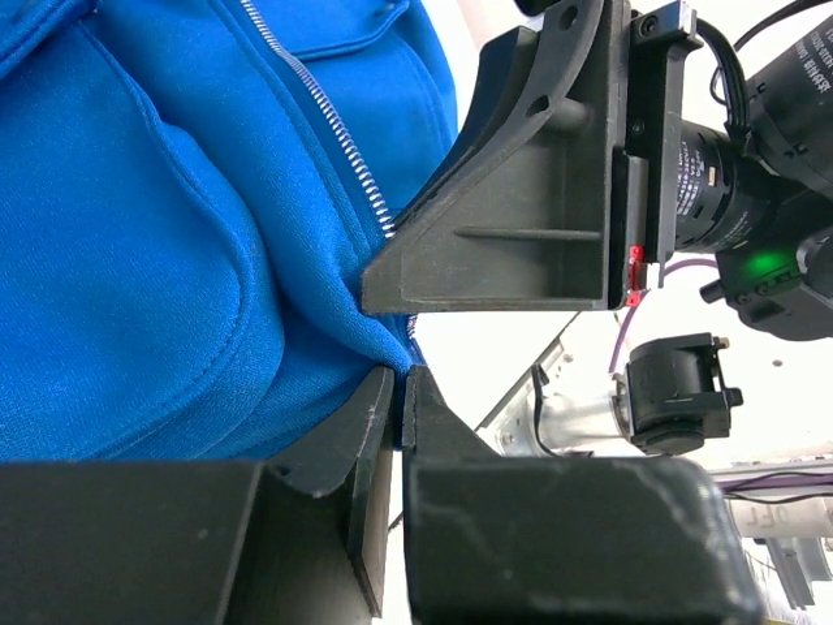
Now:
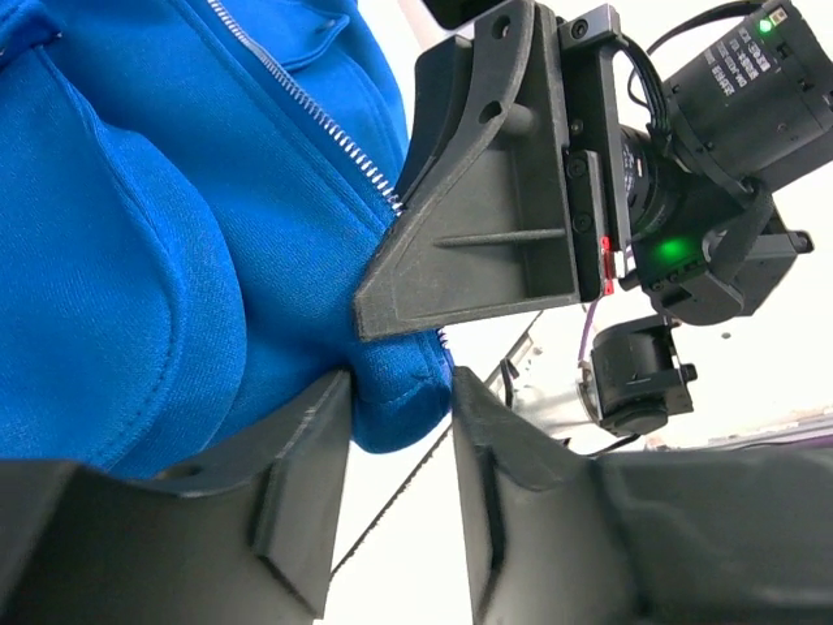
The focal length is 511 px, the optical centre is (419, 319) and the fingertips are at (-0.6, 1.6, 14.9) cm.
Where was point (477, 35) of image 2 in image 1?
[544, 26]
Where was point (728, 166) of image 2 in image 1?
[823, 169]
